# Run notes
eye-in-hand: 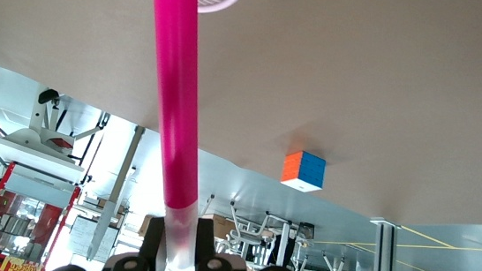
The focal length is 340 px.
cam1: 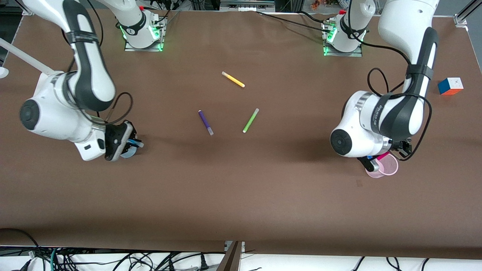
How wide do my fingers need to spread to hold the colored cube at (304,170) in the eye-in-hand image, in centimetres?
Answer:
Roughly 8.2 centimetres.
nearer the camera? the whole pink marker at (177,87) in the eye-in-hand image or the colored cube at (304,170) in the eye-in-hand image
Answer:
The whole pink marker.
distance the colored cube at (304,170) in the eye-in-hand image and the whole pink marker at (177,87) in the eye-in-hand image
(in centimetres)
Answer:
Roughly 59.1 centimetres.
